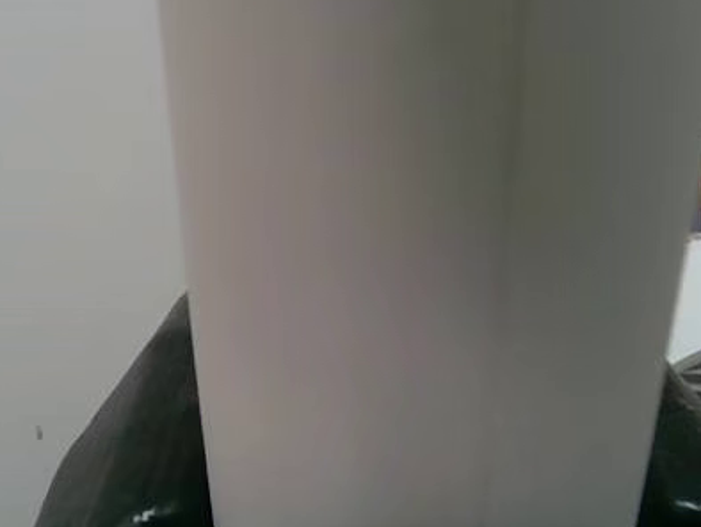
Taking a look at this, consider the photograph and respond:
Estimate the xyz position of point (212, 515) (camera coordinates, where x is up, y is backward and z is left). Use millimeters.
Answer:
(-21, -59, 11)

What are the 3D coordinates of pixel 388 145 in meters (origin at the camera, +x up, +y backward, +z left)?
(0.010, -0.059, -0.003)

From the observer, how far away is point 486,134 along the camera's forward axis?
57mm

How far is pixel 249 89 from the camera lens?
61 mm

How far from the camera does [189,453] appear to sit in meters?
0.061

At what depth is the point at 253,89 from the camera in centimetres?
6.0

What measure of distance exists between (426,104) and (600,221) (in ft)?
0.056

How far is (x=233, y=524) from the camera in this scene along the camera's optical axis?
57mm

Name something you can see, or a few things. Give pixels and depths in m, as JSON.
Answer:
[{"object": "leg", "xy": [456, 255], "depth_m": 0.061}]

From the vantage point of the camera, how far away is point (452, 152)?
58 millimetres

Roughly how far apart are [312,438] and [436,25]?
0.108 feet

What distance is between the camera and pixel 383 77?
57 millimetres

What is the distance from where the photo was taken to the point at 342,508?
0.055 m

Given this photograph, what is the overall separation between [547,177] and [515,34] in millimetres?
11
